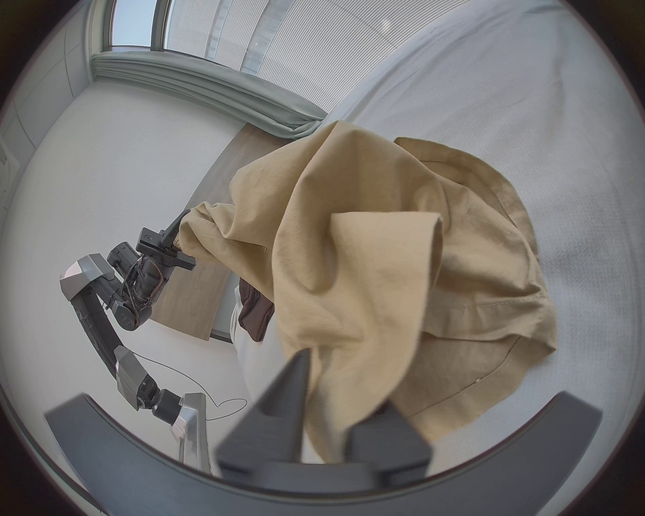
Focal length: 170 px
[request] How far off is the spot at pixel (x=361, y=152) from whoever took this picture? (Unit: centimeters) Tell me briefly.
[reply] The depth is 9.4 cm.
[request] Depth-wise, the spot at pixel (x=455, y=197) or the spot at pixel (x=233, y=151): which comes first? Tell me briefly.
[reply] The closer one is the spot at pixel (x=455, y=197).
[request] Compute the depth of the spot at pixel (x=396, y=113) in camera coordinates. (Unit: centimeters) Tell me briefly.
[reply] The depth is 23.7 cm.
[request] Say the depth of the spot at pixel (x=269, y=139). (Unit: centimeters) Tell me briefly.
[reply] 110.8 cm from the camera.
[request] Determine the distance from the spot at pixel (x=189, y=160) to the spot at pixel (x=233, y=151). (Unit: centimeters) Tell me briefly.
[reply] Just about 30.6 cm.
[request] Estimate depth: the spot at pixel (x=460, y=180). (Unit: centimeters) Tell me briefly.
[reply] Close to 11.0 cm.
